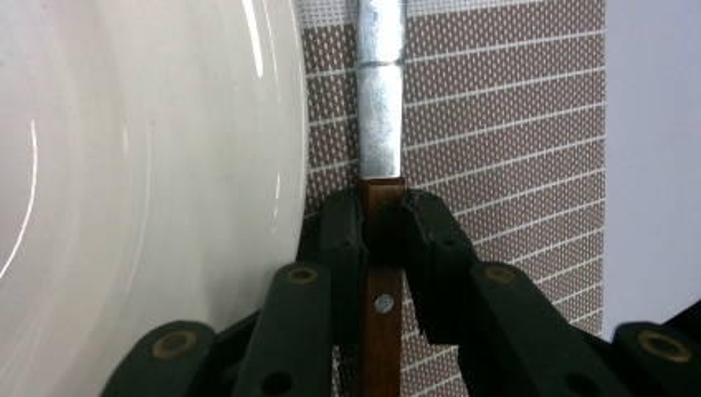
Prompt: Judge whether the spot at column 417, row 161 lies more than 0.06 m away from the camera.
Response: yep

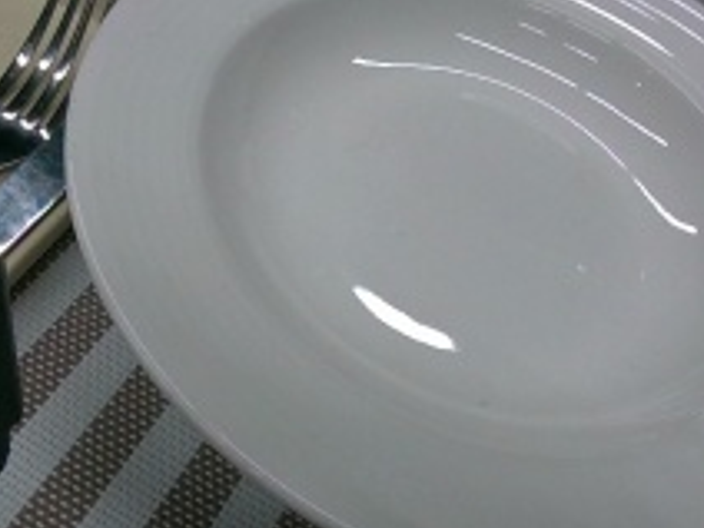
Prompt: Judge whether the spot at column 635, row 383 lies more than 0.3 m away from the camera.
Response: nope

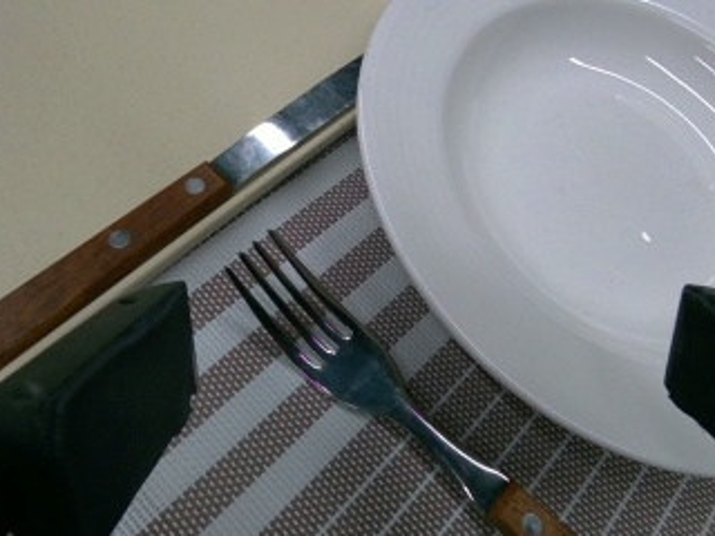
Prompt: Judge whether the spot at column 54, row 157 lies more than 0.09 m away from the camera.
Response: yep

